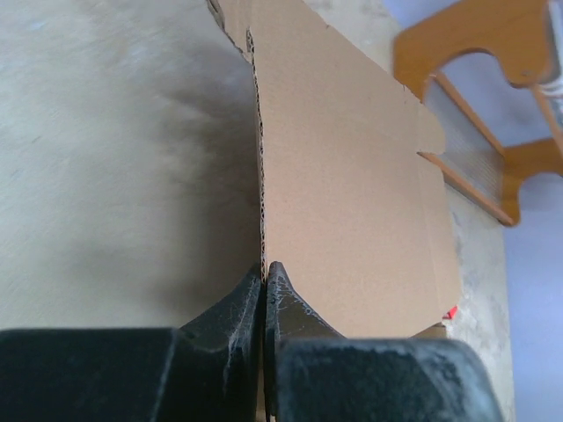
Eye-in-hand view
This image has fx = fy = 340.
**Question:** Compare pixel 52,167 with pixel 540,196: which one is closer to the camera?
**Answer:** pixel 52,167

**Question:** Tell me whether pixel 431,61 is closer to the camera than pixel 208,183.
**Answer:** No.

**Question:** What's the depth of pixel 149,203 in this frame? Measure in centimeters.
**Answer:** 21.6

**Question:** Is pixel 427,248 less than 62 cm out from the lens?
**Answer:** Yes.

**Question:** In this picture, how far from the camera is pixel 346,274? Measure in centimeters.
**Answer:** 23.1

